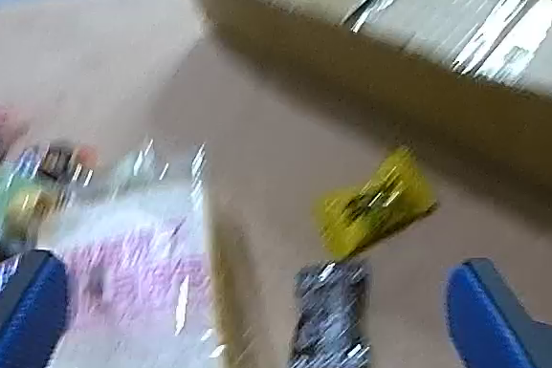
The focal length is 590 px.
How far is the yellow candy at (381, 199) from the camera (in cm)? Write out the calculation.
True size ≈ 4.8 cm
Opposite edges: (322, 234), (422, 176)
Apparent size = √((422 − 322)² + (234 − 176)²) = 116 px
Depth = focal length × true size ÷ apparent size = 590 × 4.8 ÷ 116 = 24.4 cm
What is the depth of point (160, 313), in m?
0.199
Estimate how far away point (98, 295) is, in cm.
20.9
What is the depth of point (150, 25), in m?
0.394
